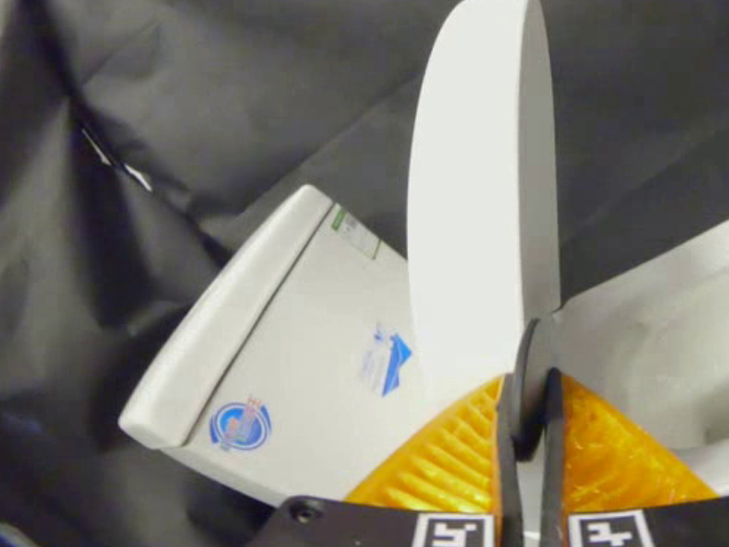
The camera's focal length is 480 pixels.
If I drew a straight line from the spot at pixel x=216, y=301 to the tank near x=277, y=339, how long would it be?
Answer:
5.7 cm
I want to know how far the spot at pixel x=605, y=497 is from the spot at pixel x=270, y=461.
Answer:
27.2 cm
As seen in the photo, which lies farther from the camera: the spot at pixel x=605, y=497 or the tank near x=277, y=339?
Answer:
the tank near x=277, y=339
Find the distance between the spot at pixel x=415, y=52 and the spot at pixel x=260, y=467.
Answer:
58.2 cm
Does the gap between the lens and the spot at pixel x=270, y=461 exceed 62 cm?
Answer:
no
